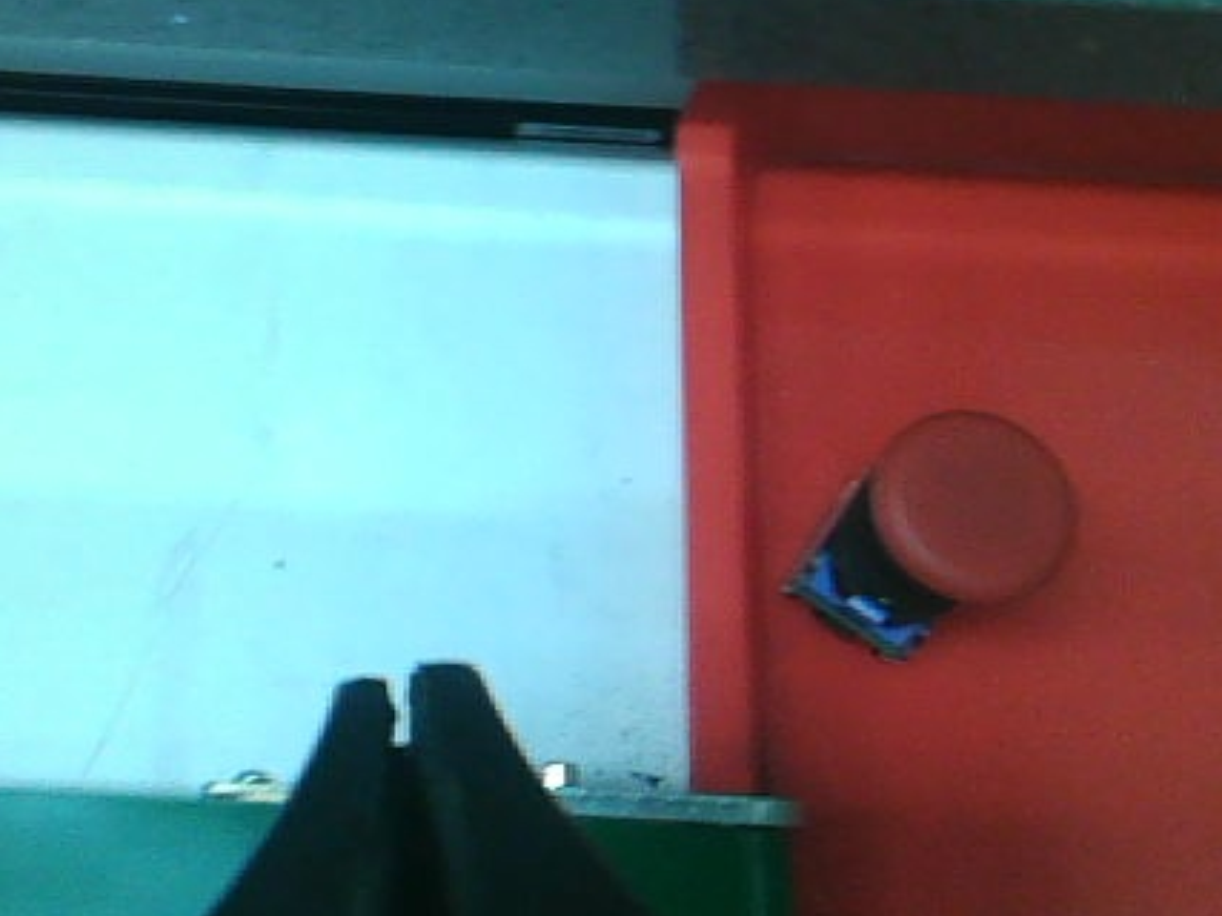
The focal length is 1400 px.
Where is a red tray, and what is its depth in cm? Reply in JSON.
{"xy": [1063, 837], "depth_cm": 32.6}
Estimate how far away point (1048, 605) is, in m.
0.344
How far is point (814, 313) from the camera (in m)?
0.366
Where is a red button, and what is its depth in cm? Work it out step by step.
Location: (971, 505)
Endpoints: (924, 585), (1019, 428)
Size in pixels = √((1019 − 924)² + (585 − 428)²) = 184 px
True size ≈ 3.7 cm
Distance from the camera = focal length × true size ÷ size in pixels = 1400 × 3.7 ÷ 184 = 28.2 cm
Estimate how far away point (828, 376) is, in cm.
36.1
